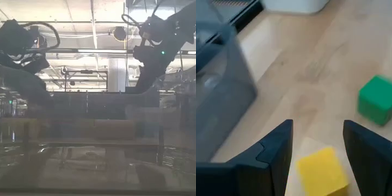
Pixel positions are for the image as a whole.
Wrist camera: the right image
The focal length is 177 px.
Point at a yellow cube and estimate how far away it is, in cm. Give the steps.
Pixel: (322, 170)
Endpoints: (301, 184), (342, 169)
Size in pixels = sqrt((342 - 301)^2 + (184 - 169)^2) = 44 px
Actual size: about 3.0 cm
Distance = focal length * actual size / size in pixels = 177 * 3.0 / 44 = 12.1 cm
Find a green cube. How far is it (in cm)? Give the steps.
Pixel: (380, 99)
Endpoints: (368, 119), (388, 79)
Size in pixels = sqrt((388 - 368)^2 + (119 - 79)^2) = 45 px
Actual size: about 4.0 cm
Distance = focal length * actual size / size in pixels = 177 * 4.0 / 45 = 15.7 cm
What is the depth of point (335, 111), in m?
0.18
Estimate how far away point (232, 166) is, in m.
0.04
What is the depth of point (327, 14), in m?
0.30
